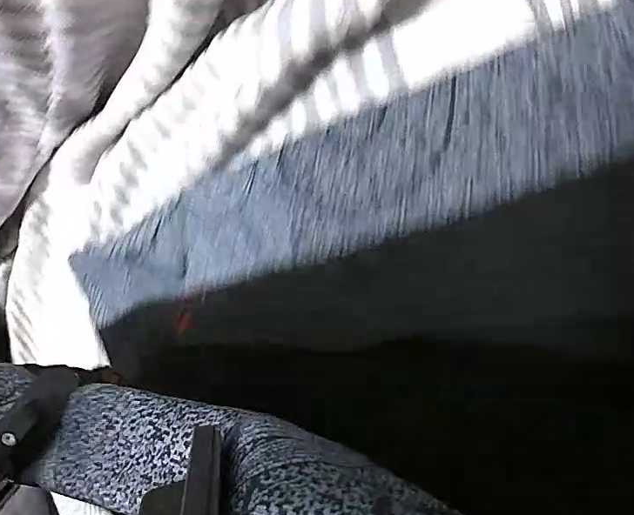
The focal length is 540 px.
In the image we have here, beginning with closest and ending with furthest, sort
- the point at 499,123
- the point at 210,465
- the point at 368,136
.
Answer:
1. the point at 210,465
2. the point at 499,123
3. the point at 368,136

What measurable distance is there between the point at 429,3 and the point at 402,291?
3.89 inches

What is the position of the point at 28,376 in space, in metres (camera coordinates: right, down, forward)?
(-0.118, 0.048, 0.193)

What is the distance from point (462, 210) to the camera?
14.7cm

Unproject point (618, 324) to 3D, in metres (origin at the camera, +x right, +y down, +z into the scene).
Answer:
(0.073, 0.014, 0.114)

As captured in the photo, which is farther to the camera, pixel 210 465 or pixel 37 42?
pixel 37 42

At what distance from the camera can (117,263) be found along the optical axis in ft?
0.911

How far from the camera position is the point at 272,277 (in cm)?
19.9

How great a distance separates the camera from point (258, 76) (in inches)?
7.50

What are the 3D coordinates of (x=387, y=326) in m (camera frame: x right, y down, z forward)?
(0.022, 0.021, 0.167)

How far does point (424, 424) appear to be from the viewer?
15.9 centimetres

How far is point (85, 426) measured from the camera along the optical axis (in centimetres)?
16.0

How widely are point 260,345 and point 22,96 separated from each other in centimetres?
18.8

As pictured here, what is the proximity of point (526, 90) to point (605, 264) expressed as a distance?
4.7 centimetres

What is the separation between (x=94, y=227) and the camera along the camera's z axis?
33.4 centimetres

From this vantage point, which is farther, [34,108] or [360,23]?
[34,108]

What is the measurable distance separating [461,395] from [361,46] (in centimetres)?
12.3

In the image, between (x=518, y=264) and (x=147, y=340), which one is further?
(x=147, y=340)

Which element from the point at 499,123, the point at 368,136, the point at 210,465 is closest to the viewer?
the point at 210,465

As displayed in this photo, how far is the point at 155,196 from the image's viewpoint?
26.2cm

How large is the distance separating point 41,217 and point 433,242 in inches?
14.49

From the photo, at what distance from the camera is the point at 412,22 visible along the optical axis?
17.3 centimetres

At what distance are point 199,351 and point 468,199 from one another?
5.62 inches
